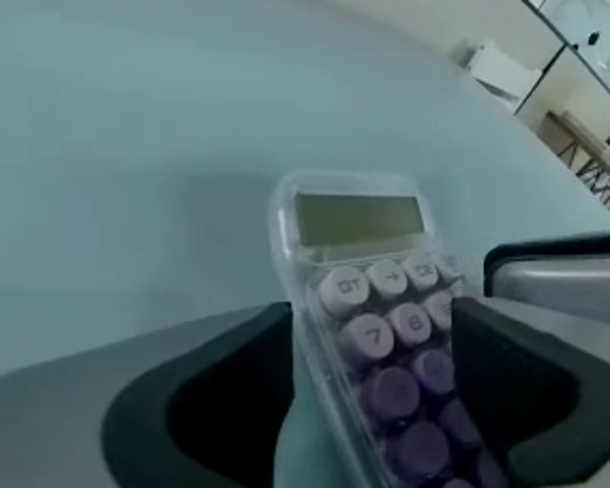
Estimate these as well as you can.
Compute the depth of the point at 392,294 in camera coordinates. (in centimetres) It's roughly 11.3 centimetres from the lens.
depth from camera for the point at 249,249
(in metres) That's 0.168 metres.
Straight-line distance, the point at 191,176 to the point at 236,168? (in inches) I get 1.2 inches.
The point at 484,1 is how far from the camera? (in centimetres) Close to 55.6 centimetres.
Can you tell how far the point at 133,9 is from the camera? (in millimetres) The camera is 237 millimetres from the point at 133,9.
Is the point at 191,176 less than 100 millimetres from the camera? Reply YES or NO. NO.
